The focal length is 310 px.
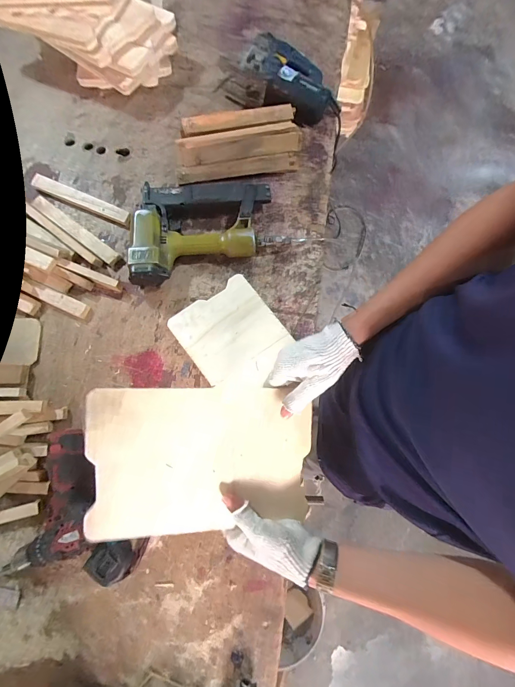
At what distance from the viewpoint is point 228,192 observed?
2.109 ft

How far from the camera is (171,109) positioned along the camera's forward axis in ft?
2.420

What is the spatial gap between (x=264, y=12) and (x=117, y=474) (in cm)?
113.1

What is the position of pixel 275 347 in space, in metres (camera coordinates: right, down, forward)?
(0.036, 0.007, 0.602)

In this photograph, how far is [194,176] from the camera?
67.7 centimetres

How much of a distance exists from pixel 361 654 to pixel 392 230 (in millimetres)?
1740

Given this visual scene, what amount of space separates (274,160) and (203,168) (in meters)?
0.158

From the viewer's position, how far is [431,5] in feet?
5.465

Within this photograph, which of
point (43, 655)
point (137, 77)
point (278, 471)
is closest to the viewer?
point (278, 471)

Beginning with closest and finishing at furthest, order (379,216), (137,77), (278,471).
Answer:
(278,471) → (137,77) → (379,216)

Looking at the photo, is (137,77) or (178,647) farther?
(137,77)

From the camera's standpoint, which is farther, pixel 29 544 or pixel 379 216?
pixel 379 216

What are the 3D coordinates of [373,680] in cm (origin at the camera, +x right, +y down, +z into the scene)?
(41.2, 120.2, 109.0)

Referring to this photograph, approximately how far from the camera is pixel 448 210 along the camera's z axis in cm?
148.9

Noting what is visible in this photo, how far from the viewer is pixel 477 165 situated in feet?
5.041

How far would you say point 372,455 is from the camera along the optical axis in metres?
0.360

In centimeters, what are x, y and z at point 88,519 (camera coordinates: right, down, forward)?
(-20.6, 21.5, 37.3)

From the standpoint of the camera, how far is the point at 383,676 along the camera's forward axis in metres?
1.106

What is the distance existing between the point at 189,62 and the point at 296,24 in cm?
29.9

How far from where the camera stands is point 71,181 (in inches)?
26.75

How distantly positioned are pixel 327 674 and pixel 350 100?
92.07 inches

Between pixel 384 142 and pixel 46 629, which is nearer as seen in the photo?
pixel 46 629

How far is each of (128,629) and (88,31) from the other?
114.5 cm
